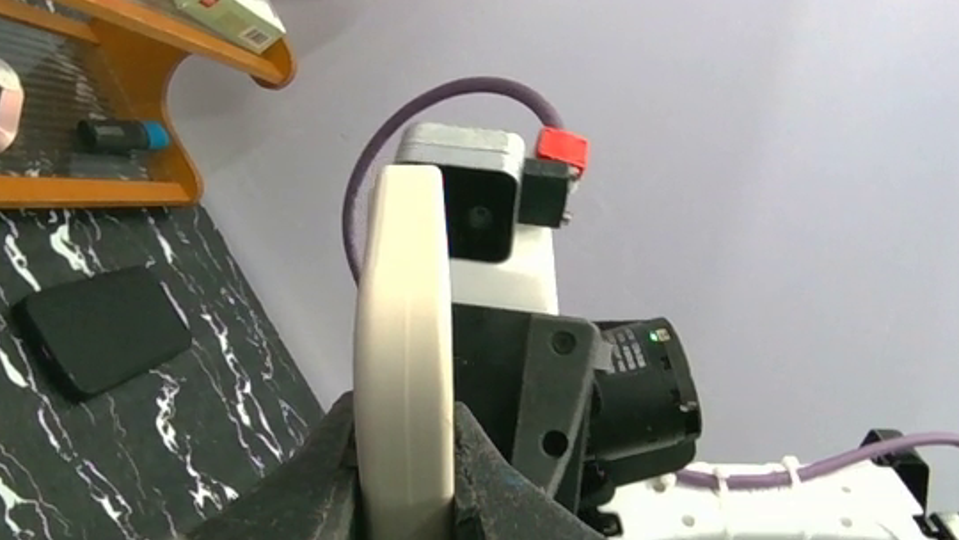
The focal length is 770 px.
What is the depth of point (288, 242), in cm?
80.6
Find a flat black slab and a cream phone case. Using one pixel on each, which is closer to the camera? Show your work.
Flat black slab: at (105, 331), depth: about 53.5 cm
Cream phone case: at (404, 334), depth: about 10.1 cm
Comparison: 10.1 < 53.5
Answer: cream phone case
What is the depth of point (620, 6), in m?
0.694
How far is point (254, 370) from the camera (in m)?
0.704
